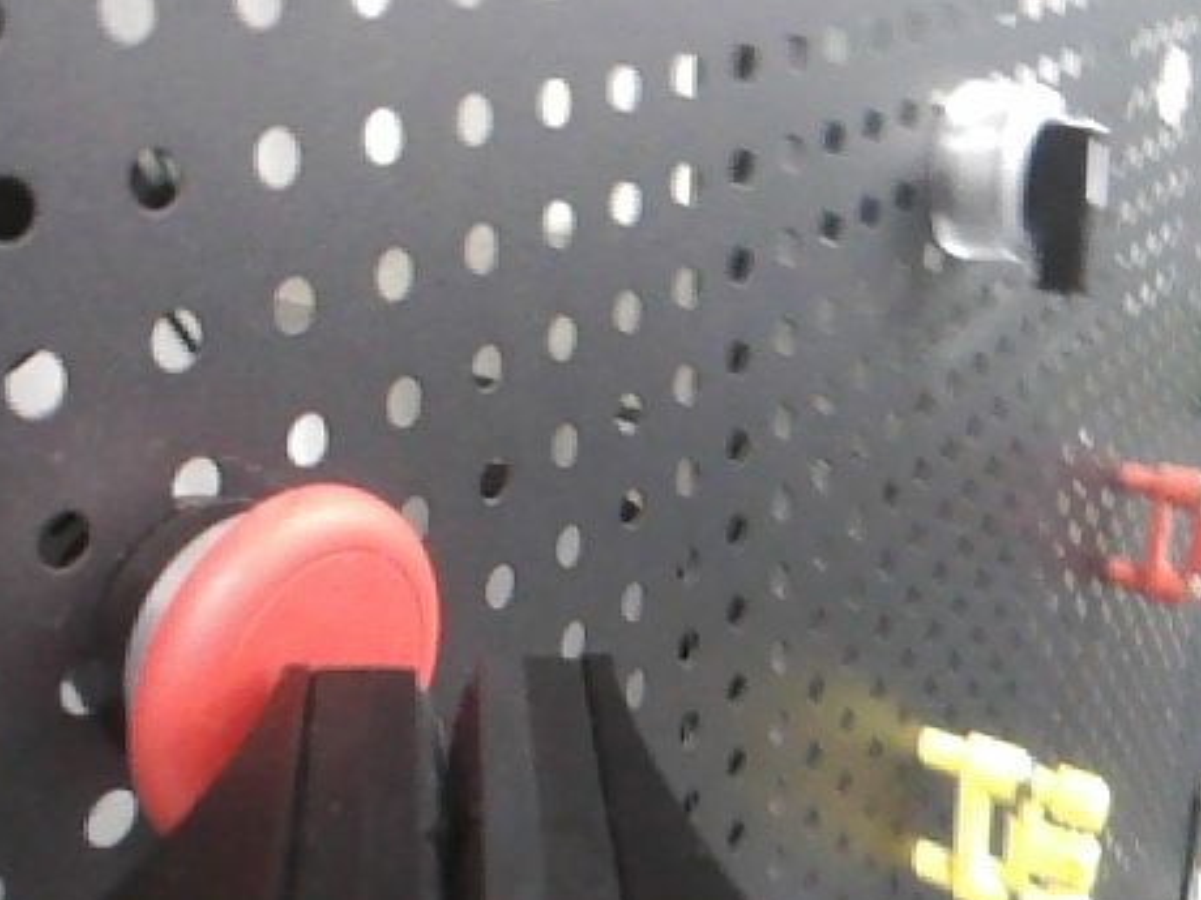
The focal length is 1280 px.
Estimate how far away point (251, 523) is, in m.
0.12
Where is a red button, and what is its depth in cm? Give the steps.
Location: (278, 622)
Opposite edges: (127, 714), (425, 547)
Size in pixels = sqrt((425 - 127)^2 + (714 - 547)^2) = 342 px
Actual size: about 3.4 cm
Depth = focal length * actual size / size in pixels = 1280 * 3.4 / 342 = 12.7 cm
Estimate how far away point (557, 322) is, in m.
0.18
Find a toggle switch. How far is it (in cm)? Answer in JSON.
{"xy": [1019, 176], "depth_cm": 25.4}
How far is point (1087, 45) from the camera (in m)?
0.32
